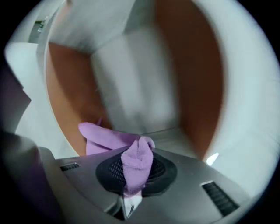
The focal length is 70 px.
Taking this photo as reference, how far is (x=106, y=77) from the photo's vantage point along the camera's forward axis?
0.555 feet

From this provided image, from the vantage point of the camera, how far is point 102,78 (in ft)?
0.56

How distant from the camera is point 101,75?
0.17m

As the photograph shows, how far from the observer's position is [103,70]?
0.16 meters

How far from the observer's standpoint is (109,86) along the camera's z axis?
0.18 metres

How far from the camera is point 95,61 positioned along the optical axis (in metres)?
0.15

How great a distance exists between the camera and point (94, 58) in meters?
0.14
